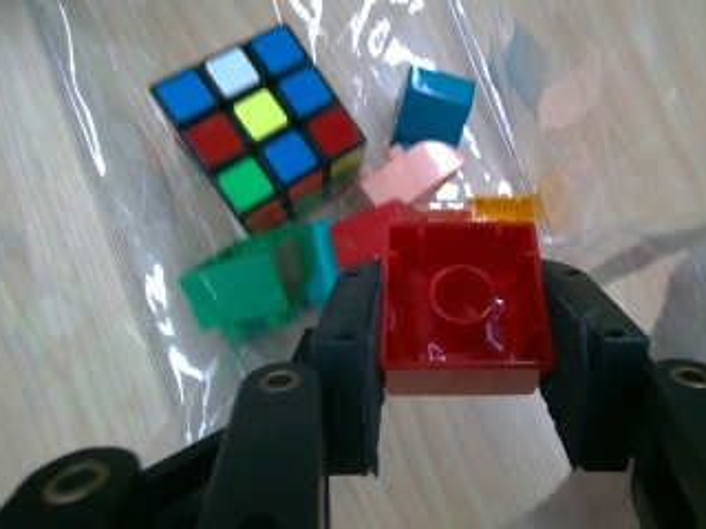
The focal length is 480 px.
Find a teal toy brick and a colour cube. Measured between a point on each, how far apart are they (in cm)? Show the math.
Teal toy brick: pixel (437, 100), depth ≈ 21.6 cm
Colour cube: pixel (272, 137), depth ≈ 17.1 cm
Gap in the image plane ≈ 6.7 cm
Depth gap = 21.6 - 17.1 = 4.5 cm
Distance = √(gap in the image plane² + depth gap²) = √(6.7² + 4.5²) = 8.1 cm
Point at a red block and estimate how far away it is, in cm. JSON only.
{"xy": [466, 336], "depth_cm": 9.0}
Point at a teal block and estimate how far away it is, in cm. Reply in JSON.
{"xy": [323, 247], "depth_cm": 19.2}
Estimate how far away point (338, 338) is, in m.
0.07
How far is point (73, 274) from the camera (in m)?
0.20
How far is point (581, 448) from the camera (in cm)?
7.3
